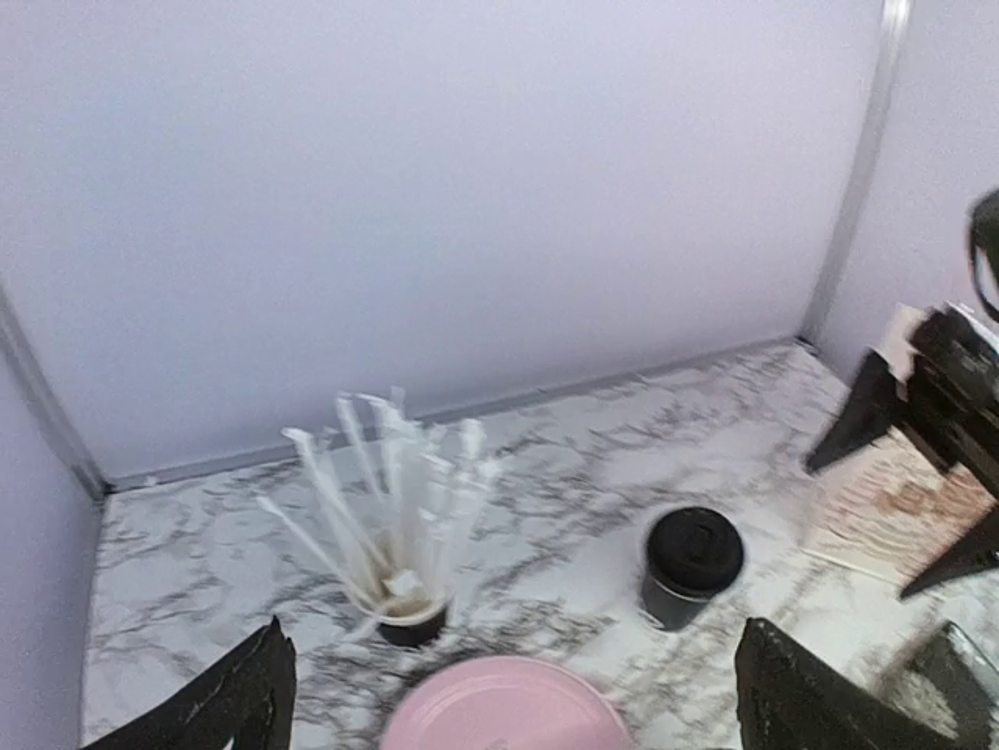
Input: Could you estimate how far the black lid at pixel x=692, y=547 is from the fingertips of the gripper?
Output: 34.2 centimeters
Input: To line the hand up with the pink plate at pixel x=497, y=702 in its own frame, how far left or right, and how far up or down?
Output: left 1.2 centimeters; down 32.2 centimeters
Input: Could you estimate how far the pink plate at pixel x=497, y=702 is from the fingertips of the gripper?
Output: 37.1 centimeters
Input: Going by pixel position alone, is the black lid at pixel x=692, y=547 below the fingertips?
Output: no
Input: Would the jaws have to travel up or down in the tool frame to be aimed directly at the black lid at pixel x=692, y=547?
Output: down
